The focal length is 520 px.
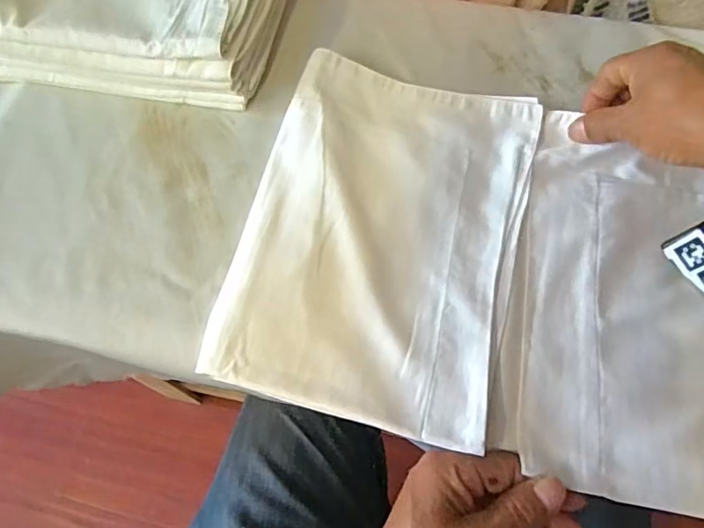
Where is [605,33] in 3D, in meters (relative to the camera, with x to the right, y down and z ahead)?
(0.234, -0.216, 0.484)

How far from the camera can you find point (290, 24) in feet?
1.574

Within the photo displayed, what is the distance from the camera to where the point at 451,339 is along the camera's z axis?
360mm

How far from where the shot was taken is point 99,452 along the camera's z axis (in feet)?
3.390

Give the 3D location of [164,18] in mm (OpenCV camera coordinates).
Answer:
(-154, -201, 401)

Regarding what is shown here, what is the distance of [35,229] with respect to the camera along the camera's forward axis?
1.277 ft

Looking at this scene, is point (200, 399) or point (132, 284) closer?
point (132, 284)

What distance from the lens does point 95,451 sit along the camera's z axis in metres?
1.033

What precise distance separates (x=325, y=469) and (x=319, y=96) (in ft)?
1.198

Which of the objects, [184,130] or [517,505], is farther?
[184,130]

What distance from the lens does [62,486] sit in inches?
39.26

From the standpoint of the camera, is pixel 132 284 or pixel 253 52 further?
pixel 253 52

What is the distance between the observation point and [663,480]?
1.086ft

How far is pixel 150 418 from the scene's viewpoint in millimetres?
1073

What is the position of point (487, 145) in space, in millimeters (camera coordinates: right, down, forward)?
(108, -97, 422)

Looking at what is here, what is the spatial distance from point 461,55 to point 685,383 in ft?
1.021

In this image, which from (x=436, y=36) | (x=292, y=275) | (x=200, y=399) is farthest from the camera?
(x=200, y=399)

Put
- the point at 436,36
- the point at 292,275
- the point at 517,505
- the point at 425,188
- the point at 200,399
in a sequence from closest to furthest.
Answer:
the point at 517,505 < the point at 292,275 < the point at 425,188 < the point at 436,36 < the point at 200,399

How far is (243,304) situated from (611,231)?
0.271 meters

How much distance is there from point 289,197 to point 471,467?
218mm

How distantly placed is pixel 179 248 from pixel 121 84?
0.164m

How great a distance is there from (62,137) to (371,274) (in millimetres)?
294

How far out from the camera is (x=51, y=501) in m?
0.983
